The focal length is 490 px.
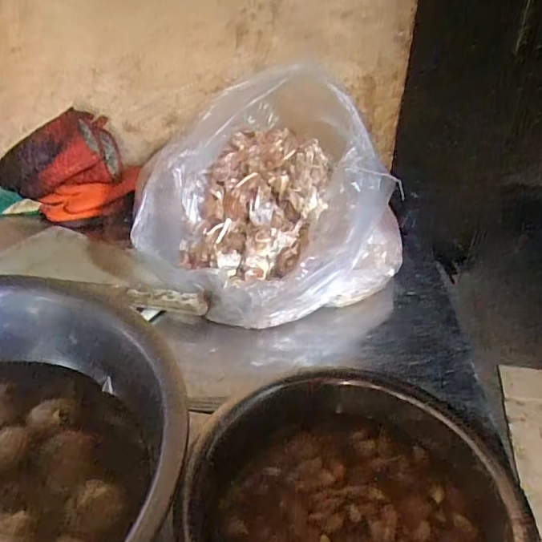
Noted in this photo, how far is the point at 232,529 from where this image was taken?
0.432 meters

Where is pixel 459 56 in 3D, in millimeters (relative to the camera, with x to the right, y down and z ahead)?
(318, -362, 824)

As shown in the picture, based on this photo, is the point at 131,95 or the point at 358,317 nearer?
the point at 358,317

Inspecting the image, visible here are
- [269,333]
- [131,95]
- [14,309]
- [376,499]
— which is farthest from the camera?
[131,95]

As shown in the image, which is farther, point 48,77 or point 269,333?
point 48,77

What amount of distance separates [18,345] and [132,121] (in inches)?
23.44

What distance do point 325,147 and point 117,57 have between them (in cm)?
47.8

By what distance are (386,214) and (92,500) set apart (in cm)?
55.7

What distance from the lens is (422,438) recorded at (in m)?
0.512

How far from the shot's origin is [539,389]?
5.110ft

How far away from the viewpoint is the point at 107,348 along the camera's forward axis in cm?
55.0

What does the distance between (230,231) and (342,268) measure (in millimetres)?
189

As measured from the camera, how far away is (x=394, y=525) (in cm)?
44.7

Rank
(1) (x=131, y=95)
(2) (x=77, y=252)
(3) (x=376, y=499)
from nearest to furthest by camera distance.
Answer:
(3) (x=376, y=499) < (2) (x=77, y=252) < (1) (x=131, y=95)

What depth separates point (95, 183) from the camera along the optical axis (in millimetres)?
978

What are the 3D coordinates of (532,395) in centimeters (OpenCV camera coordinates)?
(82.8, 39.4, 154.2)

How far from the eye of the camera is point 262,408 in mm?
508

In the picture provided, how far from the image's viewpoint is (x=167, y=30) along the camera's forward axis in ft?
3.019

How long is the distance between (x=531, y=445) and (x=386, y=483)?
120.9 cm

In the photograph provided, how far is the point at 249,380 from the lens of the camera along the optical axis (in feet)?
2.172

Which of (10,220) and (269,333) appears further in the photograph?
(10,220)

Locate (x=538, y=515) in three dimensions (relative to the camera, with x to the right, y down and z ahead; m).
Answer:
(0.721, 0.660, 1.314)

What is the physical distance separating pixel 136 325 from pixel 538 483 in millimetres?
1354
